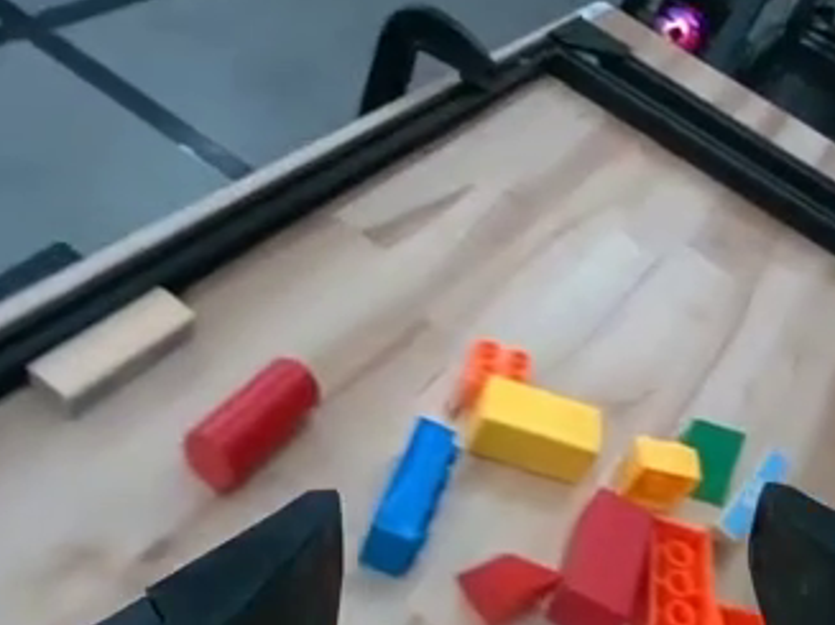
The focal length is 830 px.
Operator: Using column numbers that increase to the right, is the column of the red block at (x=251, y=422) the bigger number compared with the blue brick at (x=399, y=529)?
Robot: No.
Operator: Would light from a torch held at the wooden block at (x=116, y=350) have to travel left or right across the picture to reach the red block at (x=251, y=422)?
Robot: Right.
Operator: If the blue brick at (x=399, y=529) and the wooden block at (x=116, y=350) swapped places, which one would move rightward in the picture, the blue brick at (x=399, y=529) or the wooden block at (x=116, y=350)?
Robot: The wooden block.
